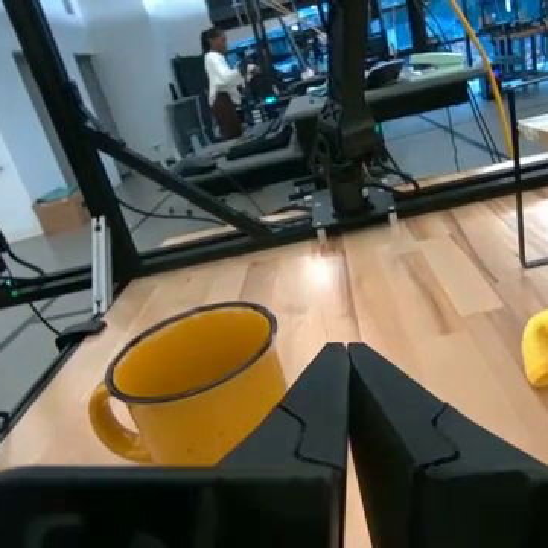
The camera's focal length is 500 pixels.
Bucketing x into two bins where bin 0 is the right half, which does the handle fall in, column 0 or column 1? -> column 1
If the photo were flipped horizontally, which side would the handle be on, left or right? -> right
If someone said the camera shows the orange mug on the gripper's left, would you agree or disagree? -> agree
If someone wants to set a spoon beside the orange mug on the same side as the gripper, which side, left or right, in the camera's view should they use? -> right
